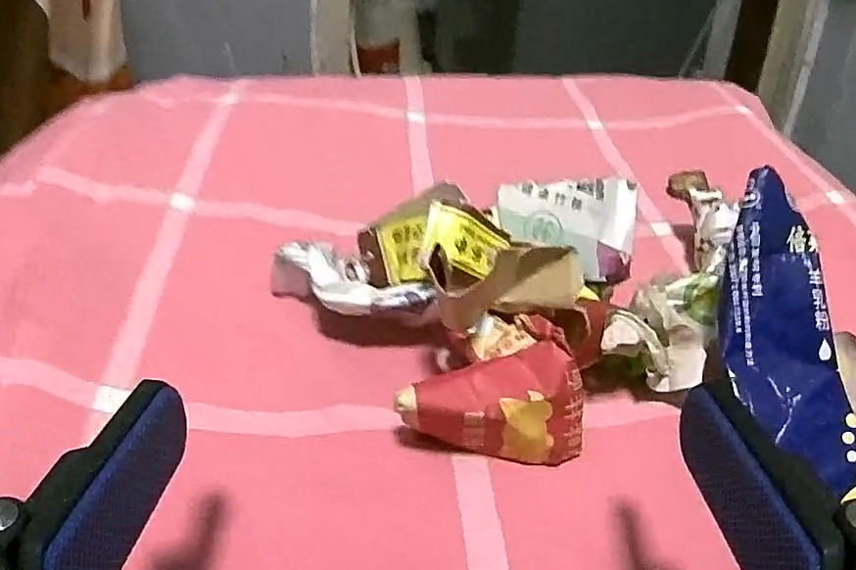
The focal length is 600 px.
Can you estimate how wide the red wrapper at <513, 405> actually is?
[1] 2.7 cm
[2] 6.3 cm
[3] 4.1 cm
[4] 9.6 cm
3

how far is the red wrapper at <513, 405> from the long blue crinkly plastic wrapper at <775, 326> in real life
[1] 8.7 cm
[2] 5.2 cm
1

